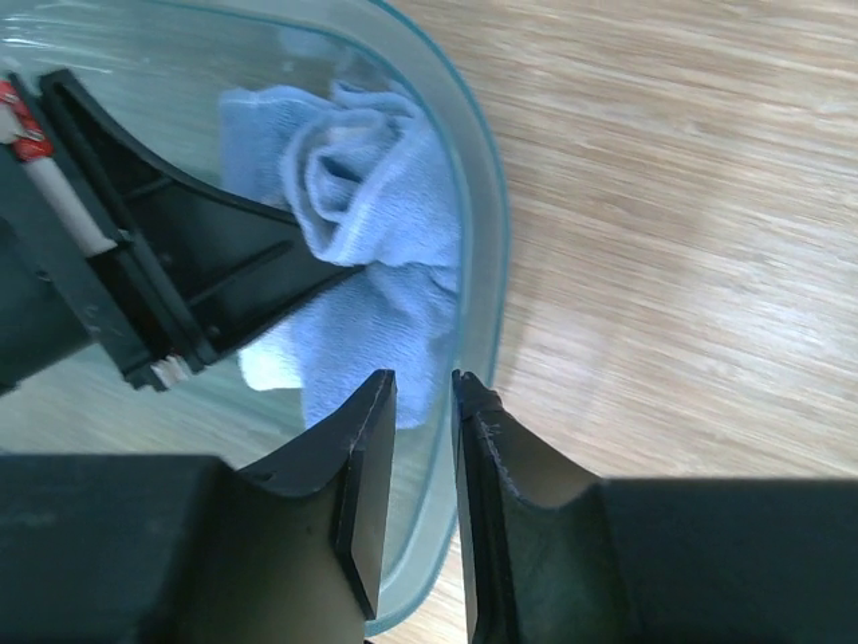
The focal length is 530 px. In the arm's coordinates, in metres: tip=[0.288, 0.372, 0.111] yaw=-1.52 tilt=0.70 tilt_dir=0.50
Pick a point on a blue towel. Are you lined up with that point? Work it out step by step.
Blue towel: at (355, 161)
Going straight down, the gripper lands at: (495, 314)
Error right in the picture ≈ -0.048 m
Error up in the picture ≈ 0.064 m
Picture right, in the arm's axes = (cos(yaw), sin(yaw)) = (cos(-1.52), sin(-1.52)) = (0.051, -0.999)
Picture up, in the arm's axes = (-sin(yaw), cos(yaw)) = (0.999, 0.051)
Move = error right * picture right + error up * picture up = -0.048 * (0.051, -0.999) + 0.064 * (0.999, 0.051) = (0.061, 0.051) m
Target = tip + move = (0.288, 0.372) + (0.061, 0.051) = (0.349, 0.423) m
Length of the move = sqrt(0.061^2 + 0.051^2) = 0.080 m
Lined up (within 0.02 m)? 0.080 >= 0.02, so no
